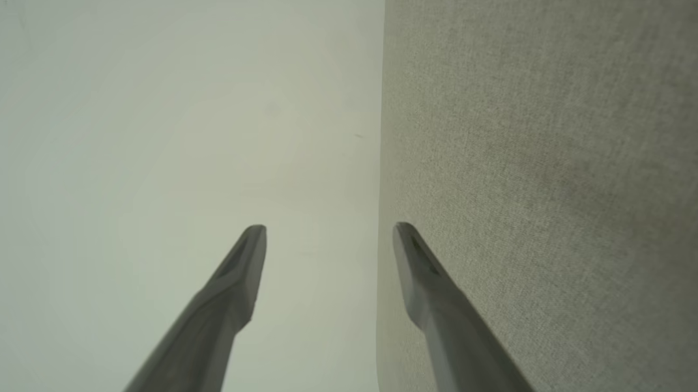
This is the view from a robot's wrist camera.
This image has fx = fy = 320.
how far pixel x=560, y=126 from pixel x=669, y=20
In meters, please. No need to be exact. Roughly 0.05 m.
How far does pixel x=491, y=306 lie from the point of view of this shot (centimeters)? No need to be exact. Roughly 18 cm.
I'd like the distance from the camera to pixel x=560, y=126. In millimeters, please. Looks like 132 mm.
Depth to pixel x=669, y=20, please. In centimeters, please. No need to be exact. 9 cm from the camera.
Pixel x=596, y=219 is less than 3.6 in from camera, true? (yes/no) no
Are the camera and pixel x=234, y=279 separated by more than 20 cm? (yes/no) no
